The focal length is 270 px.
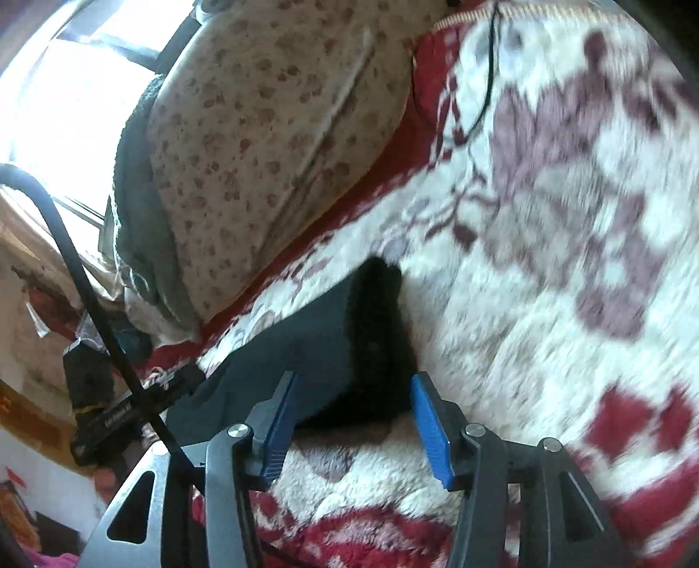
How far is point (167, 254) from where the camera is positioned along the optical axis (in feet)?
2.006

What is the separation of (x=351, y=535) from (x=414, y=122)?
44.1 centimetres

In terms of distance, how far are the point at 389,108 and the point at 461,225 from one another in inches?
10.86

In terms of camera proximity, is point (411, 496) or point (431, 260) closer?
point (411, 496)

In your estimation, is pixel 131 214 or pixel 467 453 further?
pixel 131 214

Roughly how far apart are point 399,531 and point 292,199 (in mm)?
478

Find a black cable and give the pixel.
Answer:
(79, 280)

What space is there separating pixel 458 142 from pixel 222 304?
637mm

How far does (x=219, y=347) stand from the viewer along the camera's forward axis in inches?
19.26

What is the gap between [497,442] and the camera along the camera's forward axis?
65 millimetres

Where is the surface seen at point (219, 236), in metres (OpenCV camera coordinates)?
(-0.298, -0.164, 0.542)

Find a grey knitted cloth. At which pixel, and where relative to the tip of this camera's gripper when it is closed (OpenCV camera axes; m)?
(140, 210), offset (-0.591, -0.312, 0.412)

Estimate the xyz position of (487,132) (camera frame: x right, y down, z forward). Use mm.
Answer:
(110, -143, 162)

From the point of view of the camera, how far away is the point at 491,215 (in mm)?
169

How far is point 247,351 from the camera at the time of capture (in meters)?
0.269

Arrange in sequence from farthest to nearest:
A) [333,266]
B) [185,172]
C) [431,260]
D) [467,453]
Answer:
[185,172], [333,266], [431,260], [467,453]

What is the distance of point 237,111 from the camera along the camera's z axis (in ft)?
1.295

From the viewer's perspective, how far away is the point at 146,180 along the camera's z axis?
49.3cm

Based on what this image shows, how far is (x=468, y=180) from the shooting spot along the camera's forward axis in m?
0.205
